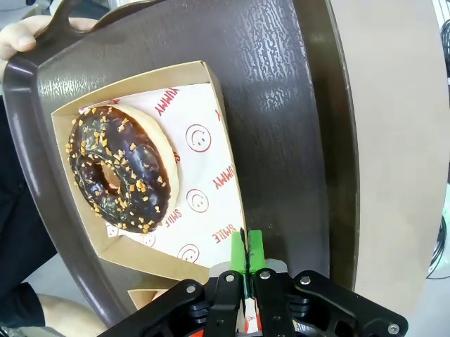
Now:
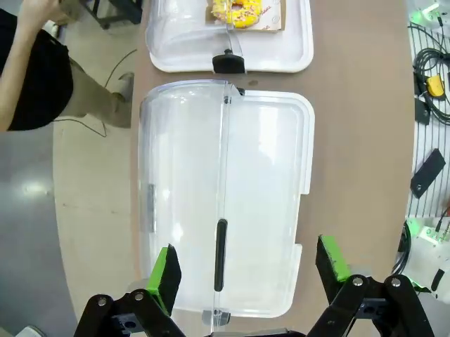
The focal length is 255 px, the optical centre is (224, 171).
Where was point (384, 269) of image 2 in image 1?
[420, 273]
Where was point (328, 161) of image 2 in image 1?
[364, 197]
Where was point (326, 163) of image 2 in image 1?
[362, 199]
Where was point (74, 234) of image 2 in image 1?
hidden
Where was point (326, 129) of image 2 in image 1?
[360, 166]
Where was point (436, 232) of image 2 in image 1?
out of view
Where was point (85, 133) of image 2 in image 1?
hidden
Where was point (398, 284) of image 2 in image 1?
on the gripper
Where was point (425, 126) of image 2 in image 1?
out of view
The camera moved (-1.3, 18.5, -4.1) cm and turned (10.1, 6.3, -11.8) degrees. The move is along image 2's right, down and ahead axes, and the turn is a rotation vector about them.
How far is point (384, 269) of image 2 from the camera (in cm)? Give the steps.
In image 1: (420, 273)
Lens distortion: too large to triangulate
Depth ≈ 47.5 cm
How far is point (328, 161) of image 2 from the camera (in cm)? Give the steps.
In image 1: (364, 197)
Lens distortion: too large to triangulate
Depth ≈ 45.9 cm
